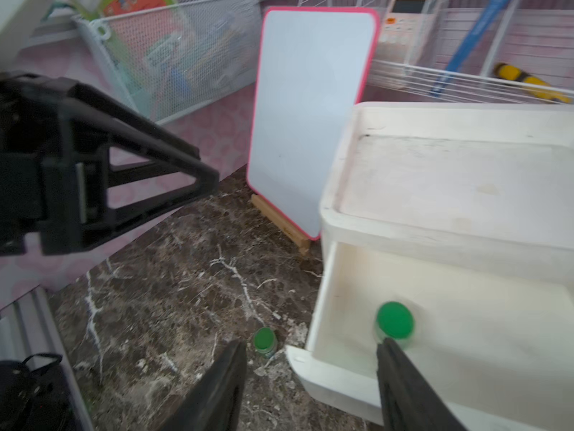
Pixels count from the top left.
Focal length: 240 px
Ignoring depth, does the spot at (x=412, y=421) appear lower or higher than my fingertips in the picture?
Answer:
Lower.
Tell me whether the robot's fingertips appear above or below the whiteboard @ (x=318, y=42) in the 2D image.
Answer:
Below.
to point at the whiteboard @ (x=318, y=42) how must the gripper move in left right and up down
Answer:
1.4 cm to the right, then 14.8 cm up.
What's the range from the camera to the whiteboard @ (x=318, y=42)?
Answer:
38.8 cm.
